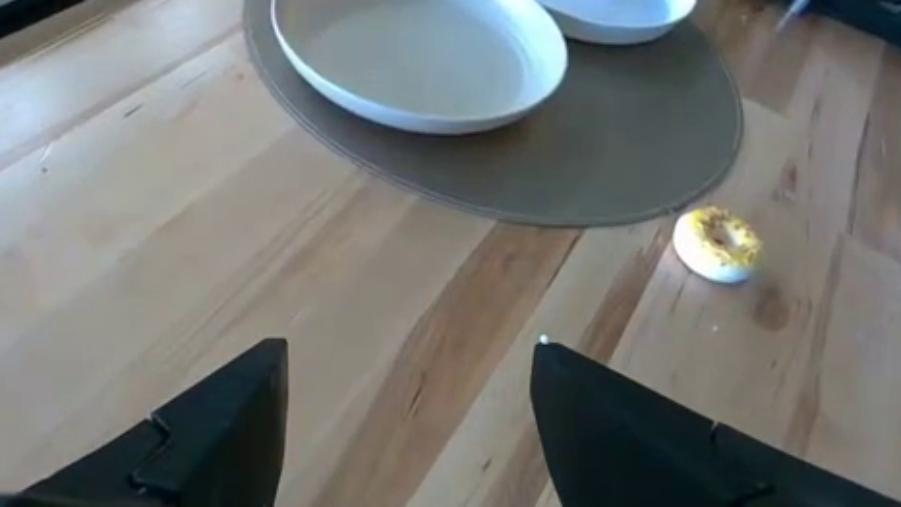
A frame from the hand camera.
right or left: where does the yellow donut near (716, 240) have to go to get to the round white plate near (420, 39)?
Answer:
Left
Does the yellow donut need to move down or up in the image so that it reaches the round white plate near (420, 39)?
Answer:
Up
